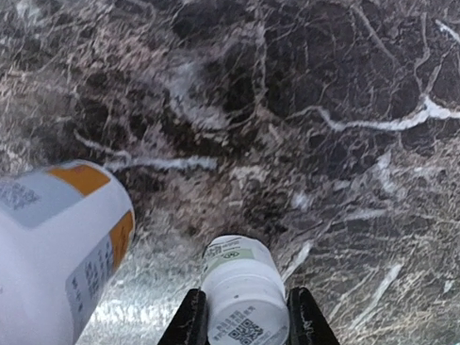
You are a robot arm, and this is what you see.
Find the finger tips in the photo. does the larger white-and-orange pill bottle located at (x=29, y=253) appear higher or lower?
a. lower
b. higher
b
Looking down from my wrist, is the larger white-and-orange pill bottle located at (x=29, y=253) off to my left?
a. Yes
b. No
a
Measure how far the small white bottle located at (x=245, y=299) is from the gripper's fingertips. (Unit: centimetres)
1.5cm
